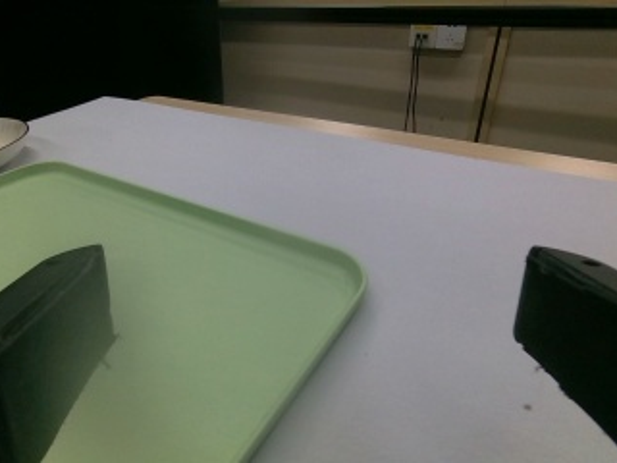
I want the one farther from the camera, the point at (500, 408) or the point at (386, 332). point at (386, 332)
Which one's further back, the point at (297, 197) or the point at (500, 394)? point at (297, 197)
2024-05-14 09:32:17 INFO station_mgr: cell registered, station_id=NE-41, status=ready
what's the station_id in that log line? NE-41
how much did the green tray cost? Can't tell the tray's price from a photo.
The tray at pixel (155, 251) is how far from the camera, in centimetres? 29.2
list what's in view green tray, part of a bowl, white table, gripper fingers, wall outlet with cables
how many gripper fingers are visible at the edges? two
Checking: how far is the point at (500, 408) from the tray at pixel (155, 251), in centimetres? 22.8
